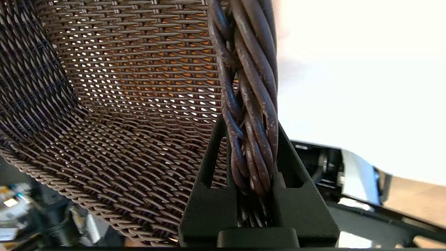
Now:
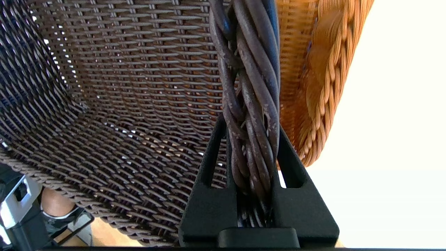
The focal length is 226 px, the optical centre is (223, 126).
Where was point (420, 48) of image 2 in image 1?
out of view
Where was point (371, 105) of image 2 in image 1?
[352, 22]
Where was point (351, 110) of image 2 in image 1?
[338, 35]
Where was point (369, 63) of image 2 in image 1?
out of view
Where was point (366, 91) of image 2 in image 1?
[342, 12]
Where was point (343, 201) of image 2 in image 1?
[372, 128]
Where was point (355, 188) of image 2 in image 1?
[377, 109]
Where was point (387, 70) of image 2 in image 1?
out of view
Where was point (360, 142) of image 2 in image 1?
[359, 61]
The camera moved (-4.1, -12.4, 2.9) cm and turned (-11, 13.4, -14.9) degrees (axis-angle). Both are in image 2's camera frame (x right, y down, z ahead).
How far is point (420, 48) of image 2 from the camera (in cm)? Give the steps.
Same point in image 1: out of view, so can't triangulate
Depth by eye ≈ 22.7 cm
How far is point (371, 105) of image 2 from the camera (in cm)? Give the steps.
Same point in image 1: (352, 22)
Lens distortion: small
Without the rotation = (352, 22) rotated by (11, -13.4, 14.9) degrees = (324, 11)
Parallax in y = 11 − 105 = -94 px
Pixels from centre = 11 − 126 = -115 px
Depth = (focal length × move down − pixels from centre × move ahead) / parallax = (226 × (-12.4) − (-115) × 2.9) / (-94) = (-2802.4 − (-333.5)) / (-94) = -2468.9 / (-94) = 26.3 cm
